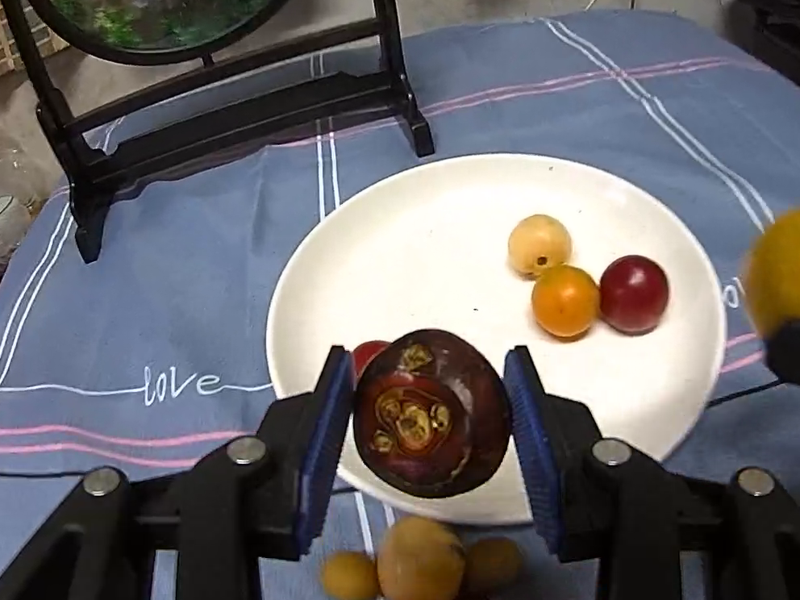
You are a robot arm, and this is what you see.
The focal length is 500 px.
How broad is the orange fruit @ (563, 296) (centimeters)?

Approximately 3.6 centimeters

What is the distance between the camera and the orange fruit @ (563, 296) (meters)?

Approximately 0.249 meters

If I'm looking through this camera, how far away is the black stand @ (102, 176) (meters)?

Approximately 0.429 meters

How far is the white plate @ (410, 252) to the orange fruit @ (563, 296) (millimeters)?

Approximately 115 millimeters

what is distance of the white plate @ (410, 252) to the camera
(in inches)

Approximately 12.9 inches

